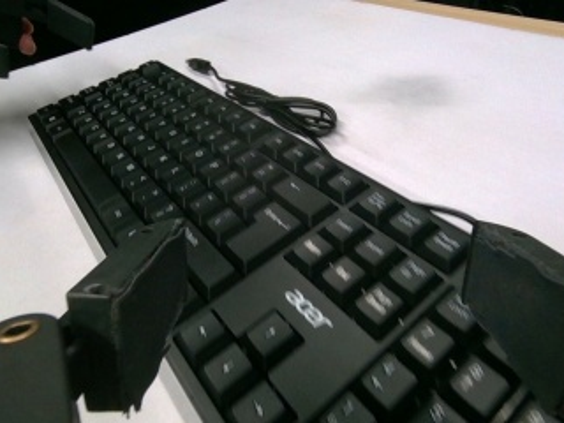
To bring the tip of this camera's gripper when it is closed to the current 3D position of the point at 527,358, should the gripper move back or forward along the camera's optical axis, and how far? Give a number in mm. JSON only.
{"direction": "back", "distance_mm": 40}

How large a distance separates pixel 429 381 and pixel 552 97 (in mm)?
242

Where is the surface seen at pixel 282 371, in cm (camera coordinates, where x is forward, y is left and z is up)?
(13.4, 0.0, -5.6)

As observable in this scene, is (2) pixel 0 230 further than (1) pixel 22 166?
No

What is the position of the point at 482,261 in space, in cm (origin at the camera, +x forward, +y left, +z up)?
(8.5, -4.5, -1.1)

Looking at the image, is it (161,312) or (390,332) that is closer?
(161,312)

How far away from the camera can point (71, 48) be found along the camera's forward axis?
51.7 centimetres

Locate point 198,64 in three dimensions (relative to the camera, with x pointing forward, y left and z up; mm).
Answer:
(386, 84, 148)

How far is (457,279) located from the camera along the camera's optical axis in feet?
0.480

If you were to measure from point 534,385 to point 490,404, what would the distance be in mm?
52

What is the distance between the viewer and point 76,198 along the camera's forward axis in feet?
0.771

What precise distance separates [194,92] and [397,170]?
0.172m

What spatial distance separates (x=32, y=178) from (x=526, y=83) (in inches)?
14.82

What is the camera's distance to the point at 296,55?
0.388 m

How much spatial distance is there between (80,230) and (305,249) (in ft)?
0.485

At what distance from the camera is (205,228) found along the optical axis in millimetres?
193

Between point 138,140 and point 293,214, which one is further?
point 138,140

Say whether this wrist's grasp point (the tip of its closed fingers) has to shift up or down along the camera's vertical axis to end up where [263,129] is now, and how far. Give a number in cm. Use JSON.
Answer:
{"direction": "up", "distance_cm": 5.9}

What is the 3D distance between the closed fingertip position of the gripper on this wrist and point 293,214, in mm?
80

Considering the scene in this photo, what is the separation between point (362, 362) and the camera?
0.131m

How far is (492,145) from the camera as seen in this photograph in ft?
0.769

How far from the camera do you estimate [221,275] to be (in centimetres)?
16.7

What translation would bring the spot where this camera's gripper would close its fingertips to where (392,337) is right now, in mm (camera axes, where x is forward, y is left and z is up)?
(23, -29, -38)

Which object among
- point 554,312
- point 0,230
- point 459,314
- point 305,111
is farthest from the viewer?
point 305,111

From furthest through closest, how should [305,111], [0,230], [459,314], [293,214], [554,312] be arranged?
[305,111] → [0,230] → [293,214] → [459,314] → [554,312]

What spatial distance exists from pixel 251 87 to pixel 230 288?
21.3 centimetres

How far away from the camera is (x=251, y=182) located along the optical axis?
0.216 metres
